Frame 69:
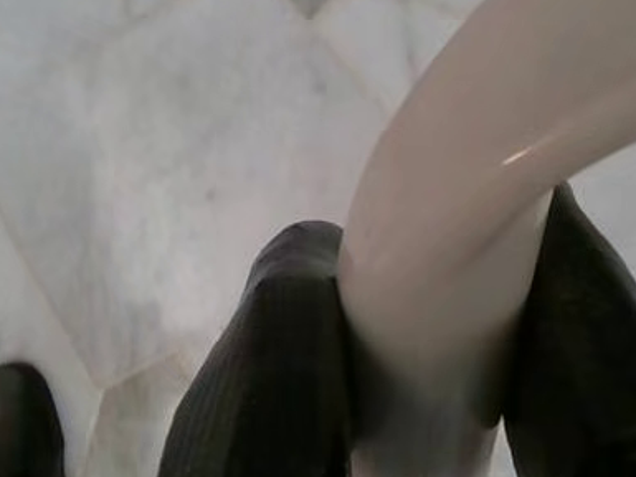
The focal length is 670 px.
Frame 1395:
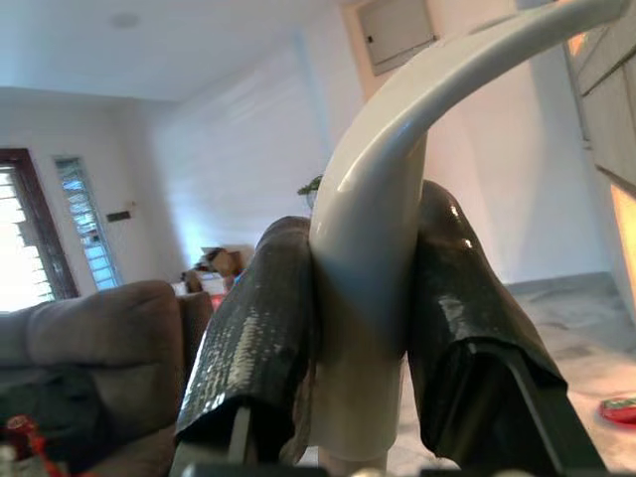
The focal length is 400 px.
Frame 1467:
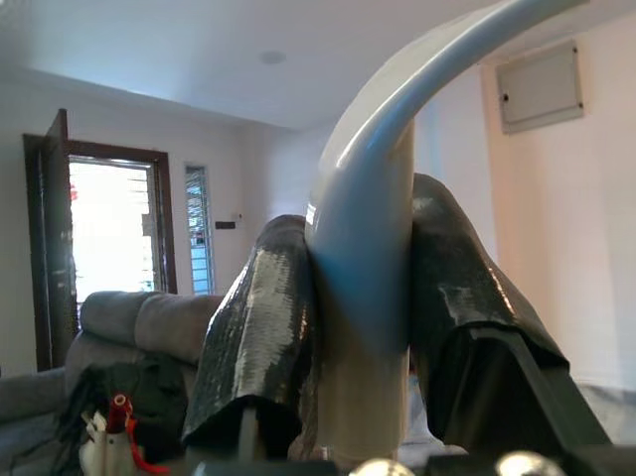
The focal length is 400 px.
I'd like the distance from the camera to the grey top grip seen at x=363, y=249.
approx. 6.9 cm
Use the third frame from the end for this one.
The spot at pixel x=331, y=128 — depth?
approx. 67.0 cm
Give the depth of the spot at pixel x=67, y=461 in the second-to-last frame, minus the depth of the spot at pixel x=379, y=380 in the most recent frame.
79.3 cm
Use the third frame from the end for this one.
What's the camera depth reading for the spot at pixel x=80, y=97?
approx. 68.8 cm
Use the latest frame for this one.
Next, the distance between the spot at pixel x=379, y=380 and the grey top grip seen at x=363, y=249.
approx. 3.1 cm
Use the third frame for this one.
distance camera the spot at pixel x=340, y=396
approx. 8.6 cm
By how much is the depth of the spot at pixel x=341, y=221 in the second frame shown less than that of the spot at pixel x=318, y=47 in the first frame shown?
60.4 cm
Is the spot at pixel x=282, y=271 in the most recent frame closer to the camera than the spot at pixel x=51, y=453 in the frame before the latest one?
yes
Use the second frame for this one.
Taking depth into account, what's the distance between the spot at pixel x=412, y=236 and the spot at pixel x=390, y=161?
approx. 1.5 cm
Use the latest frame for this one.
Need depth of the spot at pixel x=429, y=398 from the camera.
approx. 6.5 cm
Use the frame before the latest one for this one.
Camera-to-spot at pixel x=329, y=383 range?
approx. 8.5 cm
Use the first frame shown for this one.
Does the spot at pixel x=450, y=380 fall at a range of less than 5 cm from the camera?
no
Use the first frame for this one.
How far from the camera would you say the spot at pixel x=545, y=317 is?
approx. 7.0 cm
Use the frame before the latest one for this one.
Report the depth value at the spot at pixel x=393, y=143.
approx. 6.1 cm
